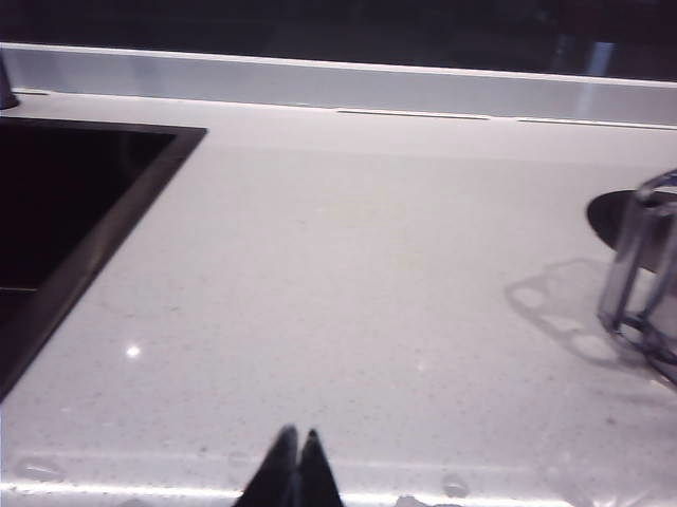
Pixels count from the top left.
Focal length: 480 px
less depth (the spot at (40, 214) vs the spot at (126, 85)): The spot at (40, 214).
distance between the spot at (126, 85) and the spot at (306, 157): 30.5 cm.
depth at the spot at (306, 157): 46.7 cm.
